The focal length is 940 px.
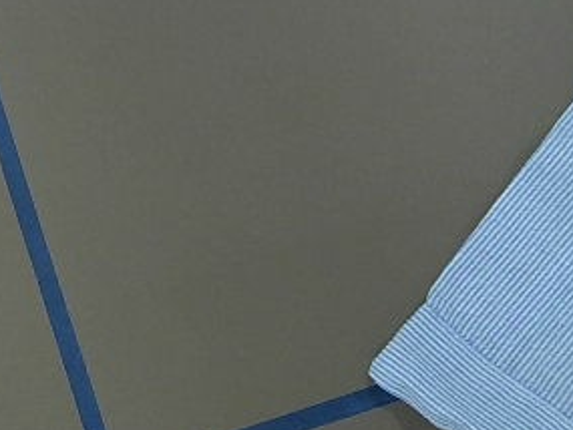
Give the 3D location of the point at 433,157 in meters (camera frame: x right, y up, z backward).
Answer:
(0.068, 0.027, -0.457)

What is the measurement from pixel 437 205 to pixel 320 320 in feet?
0.252

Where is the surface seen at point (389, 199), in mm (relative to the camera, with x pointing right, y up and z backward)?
(48, 7, -453)

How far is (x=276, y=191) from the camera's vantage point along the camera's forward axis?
0.452 metres

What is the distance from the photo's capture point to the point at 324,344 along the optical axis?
444mm

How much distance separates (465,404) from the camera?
0.430m

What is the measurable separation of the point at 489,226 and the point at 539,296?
38mm

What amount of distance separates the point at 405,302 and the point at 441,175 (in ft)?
0.204

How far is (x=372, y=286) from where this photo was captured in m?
0.448

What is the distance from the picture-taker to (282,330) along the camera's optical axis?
0.444m

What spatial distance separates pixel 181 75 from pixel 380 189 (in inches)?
4.37

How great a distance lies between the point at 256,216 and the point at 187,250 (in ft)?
0.120

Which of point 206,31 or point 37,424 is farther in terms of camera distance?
point 206,31

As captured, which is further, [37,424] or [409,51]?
[409,51]

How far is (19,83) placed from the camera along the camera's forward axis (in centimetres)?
45.6

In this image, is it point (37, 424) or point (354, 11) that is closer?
point (37, 424)

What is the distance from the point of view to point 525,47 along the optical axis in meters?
0.465

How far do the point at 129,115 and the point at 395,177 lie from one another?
131mm

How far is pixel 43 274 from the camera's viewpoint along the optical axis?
0.444m

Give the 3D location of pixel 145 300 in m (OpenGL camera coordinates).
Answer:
(-0.067, -0.041, -0.444)

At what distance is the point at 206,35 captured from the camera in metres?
0.462
